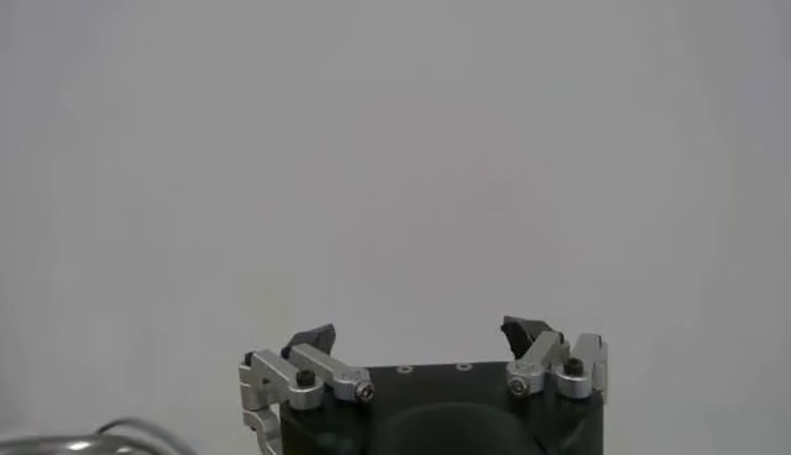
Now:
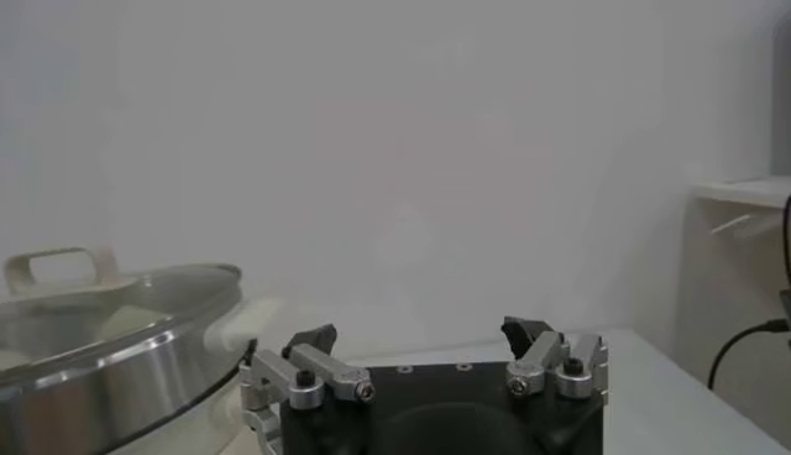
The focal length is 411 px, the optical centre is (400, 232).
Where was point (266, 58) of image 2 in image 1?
[347, 111]
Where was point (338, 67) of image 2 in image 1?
[464, 132]
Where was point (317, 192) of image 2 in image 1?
[402, 332]
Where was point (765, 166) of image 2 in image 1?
out of view
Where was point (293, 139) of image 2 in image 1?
[375, 243]
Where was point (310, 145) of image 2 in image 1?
[401, 257]
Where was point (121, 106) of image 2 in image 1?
[158, 166]
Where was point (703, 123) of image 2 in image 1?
out of view
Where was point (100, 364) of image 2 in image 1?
out of view
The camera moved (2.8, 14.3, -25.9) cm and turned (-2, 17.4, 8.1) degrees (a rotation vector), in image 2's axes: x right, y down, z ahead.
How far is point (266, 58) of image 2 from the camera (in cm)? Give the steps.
Same point in image 1: (347, 111)
Lens distortion: small
Without the rotation = (347, 111) rotated by (2, -17.4, -8.1) degrees = (189, 101)
Disparity in x = 189 − 266 = -77 px
Pixels from centre = 189 − 400 = -211 px
Depth = (focal length × move right − pixels from centre × move ahead) / disparity = (411 × 2.8 − (-211) × (-25.9)) / (-77) = (1150.8 − 5464.9) / (-77) = -4314.1 / (-77) = 56.0 cm
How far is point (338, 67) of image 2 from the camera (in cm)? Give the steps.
Same point in image 1: (464, 132)
Lens distortion: small
Without the rotation = (464, 132) rotated by (2, -17.4, -8.1) degrees = (323, 117)
Disparity in y = 117 − 67 = 50 px
Pixels from centre = 117 − 232 = -115 px
Depth = (focal length × move down − pixels from centre × move ahead) / disparity = (411 × 14.3 − (-115) × (-25.9)) / 50 = (5877.3 − 2978.5) / 50 = 2898.8 / 50 = 58.0 cm
